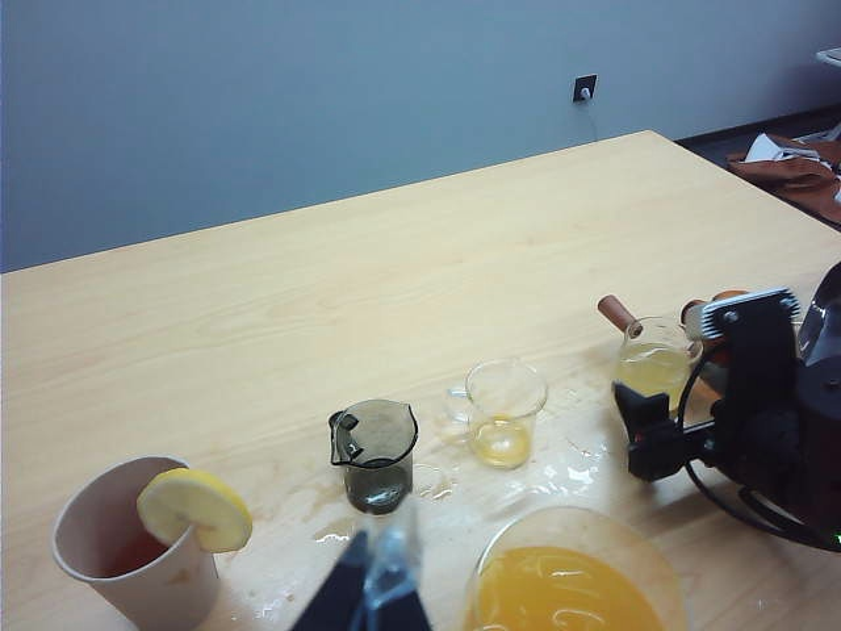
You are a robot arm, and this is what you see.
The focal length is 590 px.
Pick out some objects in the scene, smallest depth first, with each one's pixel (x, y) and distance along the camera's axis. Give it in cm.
lemon slice: [178, 498], 31.0 cm
paper cup: [100, 540], 34.8 cm
clear glass cup: [505, 397], 50.6 cm
clear glass cup: [656, 355], 51.0 cm
black wall socket: [588, 82], 219.3 cm
brown cloth: [810, 184], 257.2 cm

